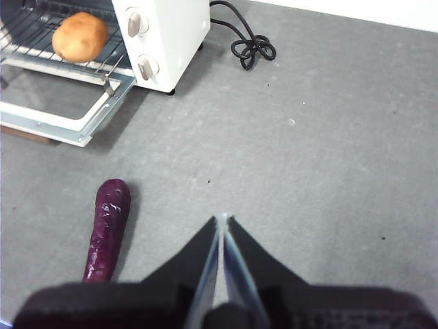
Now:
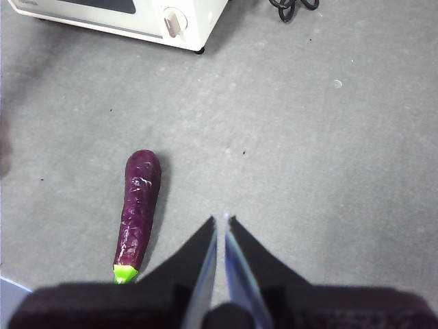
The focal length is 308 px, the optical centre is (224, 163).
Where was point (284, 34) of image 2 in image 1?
[245, 80]
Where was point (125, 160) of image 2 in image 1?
[96, 188]
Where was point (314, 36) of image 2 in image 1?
[271, 82]
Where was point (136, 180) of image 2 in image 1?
[106, 206]
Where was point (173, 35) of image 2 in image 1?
[146, 79]
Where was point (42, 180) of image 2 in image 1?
[14, 209]
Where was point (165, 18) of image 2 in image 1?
[139, 64]
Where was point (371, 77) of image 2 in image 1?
[319, 117]
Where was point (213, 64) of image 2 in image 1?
[182, 103]
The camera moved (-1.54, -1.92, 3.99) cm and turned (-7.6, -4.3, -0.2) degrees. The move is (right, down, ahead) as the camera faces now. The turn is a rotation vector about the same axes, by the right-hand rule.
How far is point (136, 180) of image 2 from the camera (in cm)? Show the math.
Match in image 1: (106, 206)
Lens distortion: small
Without the rotation = (106, 206) rotated by (7.6, 4.3, 0.2) degrees = (133, 164)
Shift in y = 164 - 180 = -16 px
Pixels from centre = 164 - 163 = 1 px
Depth = (focal length · move down - pixels from centre · move ahead) / shift = (308 · (-1.92) - 1 · 3.99) / (-16) = (-591.36 - 3.99) / (-16) = -595.35 / (-16) = 37.2 cm
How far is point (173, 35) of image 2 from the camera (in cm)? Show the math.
Match in image 1: (146, 79)
Lens distortion: small
Without the rotation = (146, 79) rotated by (7.6, 4.3, 0.2) degrees = (168, 35)
Shift in x = 168 - 173 = -5 px, too small to triangulate
Depth ≈ 44.6 cm
